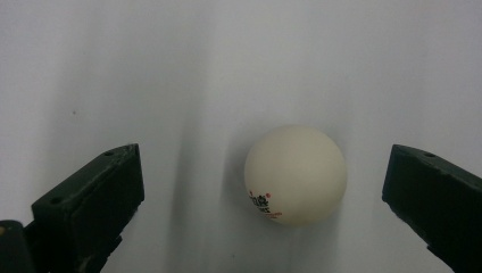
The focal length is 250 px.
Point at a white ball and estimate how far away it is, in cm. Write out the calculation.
Pixel: (294, 167)
Opposite edges: (244, 175), (346, 175)
Size in the image = 346 − 244 = 102 px
Physical size ≈ 3.8 cm
Distance from the camera = focal length × physical size ÷ size in the image = 250 × 3.8 ÷ 102 = 9.3 cm
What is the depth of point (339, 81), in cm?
12.7
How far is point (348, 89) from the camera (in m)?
0.13
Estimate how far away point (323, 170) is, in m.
0.09
